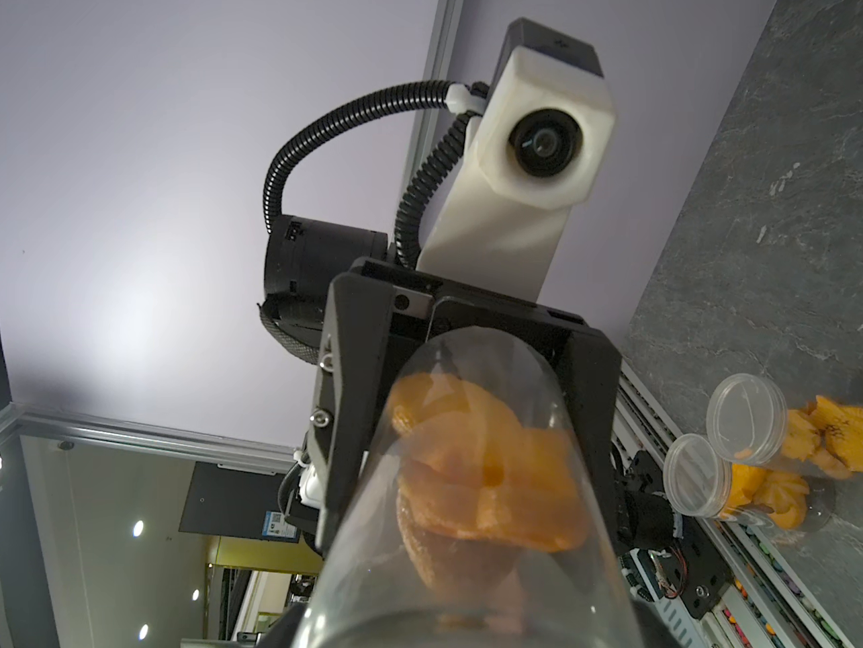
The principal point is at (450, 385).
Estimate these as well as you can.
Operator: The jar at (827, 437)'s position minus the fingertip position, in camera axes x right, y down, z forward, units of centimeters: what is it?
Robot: (29.1, -0.4, 26.4)
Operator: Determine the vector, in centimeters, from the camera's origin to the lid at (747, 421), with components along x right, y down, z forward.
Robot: (21.1, 3.2, 33.4)
